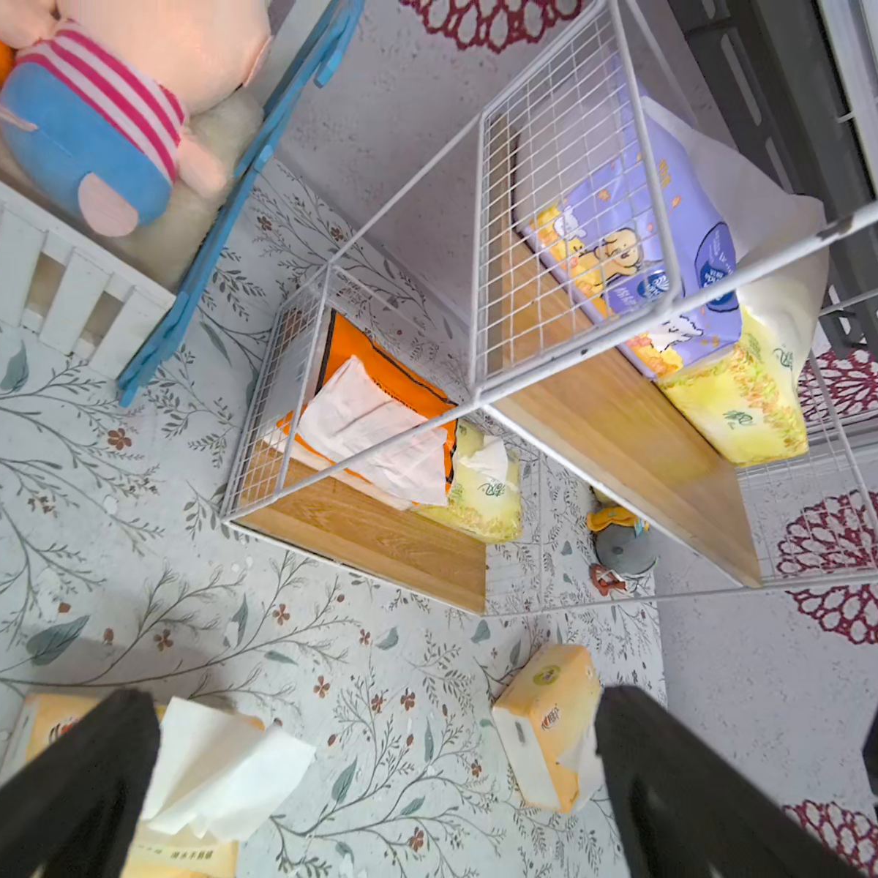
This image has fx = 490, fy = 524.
left/right shift for the white tissue at (226, 773) - 7.9 centimeters left
